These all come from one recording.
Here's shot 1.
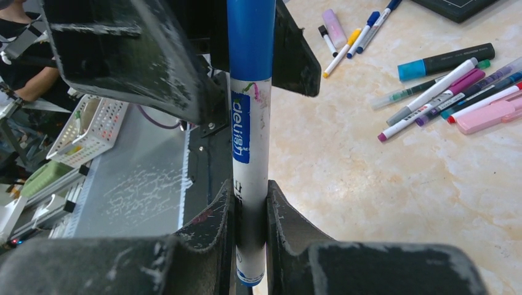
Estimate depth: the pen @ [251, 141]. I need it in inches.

3.8

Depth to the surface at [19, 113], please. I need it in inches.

106.6

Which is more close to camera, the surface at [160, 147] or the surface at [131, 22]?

surface at [131, 22]

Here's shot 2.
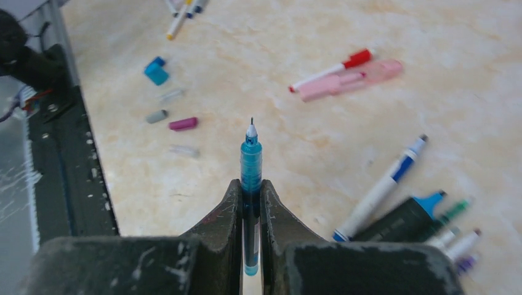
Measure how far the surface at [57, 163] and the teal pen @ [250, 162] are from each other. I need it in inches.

17.5

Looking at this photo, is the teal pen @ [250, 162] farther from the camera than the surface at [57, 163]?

no

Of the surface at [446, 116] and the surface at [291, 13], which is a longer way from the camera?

surface at [291, 13]

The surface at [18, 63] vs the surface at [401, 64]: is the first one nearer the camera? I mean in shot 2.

no

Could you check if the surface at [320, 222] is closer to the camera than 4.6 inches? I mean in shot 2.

no

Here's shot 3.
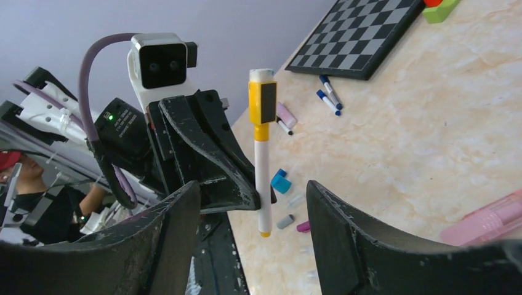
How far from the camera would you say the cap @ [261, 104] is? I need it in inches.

5.8

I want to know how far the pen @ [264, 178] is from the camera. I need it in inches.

6.7

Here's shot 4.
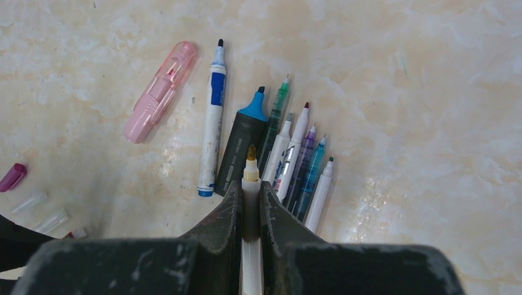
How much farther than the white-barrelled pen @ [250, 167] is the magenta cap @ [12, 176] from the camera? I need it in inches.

6.9

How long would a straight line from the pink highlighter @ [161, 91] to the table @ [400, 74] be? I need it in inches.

8.0

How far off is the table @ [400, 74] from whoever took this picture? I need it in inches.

8.0

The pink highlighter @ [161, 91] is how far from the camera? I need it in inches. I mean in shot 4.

9.6

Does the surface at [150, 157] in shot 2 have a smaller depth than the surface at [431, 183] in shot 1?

no

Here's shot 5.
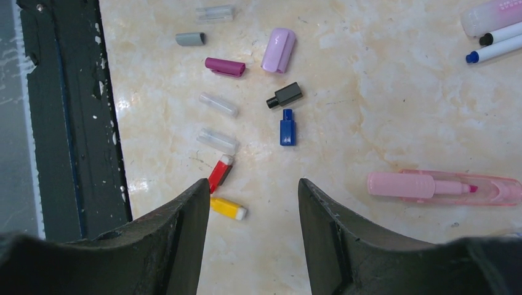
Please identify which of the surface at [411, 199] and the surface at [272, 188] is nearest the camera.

surface at [411, 199]

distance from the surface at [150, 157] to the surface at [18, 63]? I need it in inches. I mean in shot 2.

12.0

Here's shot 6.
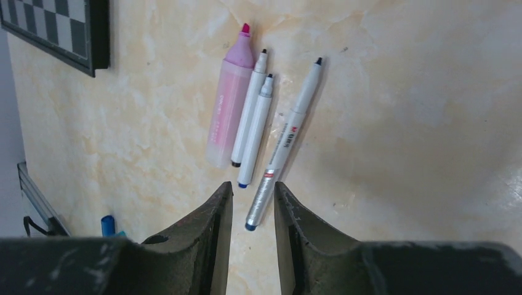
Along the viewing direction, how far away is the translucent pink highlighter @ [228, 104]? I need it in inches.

7.2

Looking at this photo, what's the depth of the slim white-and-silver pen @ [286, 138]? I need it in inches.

6.6

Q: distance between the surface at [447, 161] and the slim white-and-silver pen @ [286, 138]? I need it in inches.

3.4

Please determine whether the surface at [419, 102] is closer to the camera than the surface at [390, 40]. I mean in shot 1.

yes

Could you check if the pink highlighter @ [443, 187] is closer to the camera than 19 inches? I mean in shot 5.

yes

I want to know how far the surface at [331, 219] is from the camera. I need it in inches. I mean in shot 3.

3.9

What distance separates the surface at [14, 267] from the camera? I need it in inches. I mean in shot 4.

9.2

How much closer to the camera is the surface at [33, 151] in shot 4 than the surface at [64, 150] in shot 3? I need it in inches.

18.1

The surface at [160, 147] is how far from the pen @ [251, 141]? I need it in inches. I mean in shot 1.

22.8

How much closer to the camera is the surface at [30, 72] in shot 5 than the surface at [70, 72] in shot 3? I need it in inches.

15.1

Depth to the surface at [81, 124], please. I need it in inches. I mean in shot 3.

14.4

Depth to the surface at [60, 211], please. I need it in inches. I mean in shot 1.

26.6

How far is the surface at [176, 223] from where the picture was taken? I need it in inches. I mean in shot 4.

10.1

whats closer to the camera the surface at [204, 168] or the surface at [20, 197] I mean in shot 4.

surface at [204, 168]

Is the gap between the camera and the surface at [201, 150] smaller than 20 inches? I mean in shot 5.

yes

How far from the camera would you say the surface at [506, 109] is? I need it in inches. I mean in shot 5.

8.2

